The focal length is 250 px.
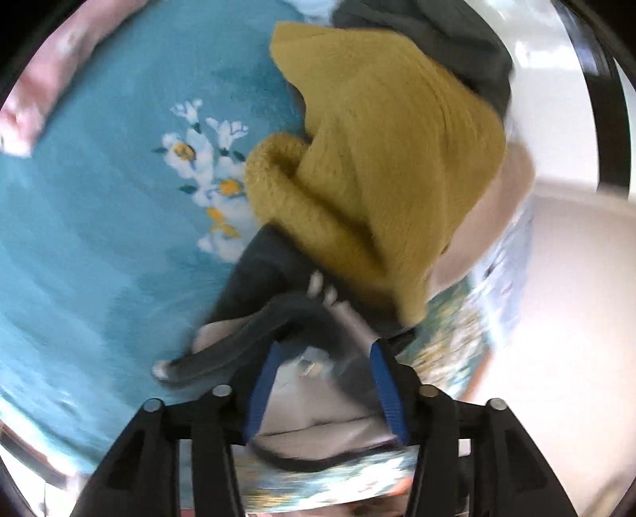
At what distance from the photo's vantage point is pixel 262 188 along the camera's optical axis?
221mm

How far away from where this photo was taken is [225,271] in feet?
0.825

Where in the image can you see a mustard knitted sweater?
[381, 158]

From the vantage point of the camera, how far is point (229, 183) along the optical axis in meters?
0.234

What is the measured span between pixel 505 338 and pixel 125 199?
129.8cm

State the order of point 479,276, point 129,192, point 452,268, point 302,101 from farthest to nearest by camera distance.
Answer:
1. point 479,276
2. point 452,268
3. point 302,101
4. point 129,192

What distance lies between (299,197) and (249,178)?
57 millimetres

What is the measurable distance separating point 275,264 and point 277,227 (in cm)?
3.6

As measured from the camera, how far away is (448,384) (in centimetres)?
72.5

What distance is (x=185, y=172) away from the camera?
0.673ft

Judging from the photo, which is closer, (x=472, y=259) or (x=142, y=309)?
(x=142, y=309)

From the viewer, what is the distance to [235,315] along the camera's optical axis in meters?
0.228

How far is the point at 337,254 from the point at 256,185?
0.105 metres

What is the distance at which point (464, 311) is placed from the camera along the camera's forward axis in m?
0.619

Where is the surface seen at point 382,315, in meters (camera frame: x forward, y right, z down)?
(0.283, 0.074, 0.049)

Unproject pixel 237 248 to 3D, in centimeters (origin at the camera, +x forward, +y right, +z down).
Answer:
(25.3, -9.0, -2.7)

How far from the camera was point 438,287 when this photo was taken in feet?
1.390

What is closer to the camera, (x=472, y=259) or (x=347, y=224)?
(x=347, y=224)
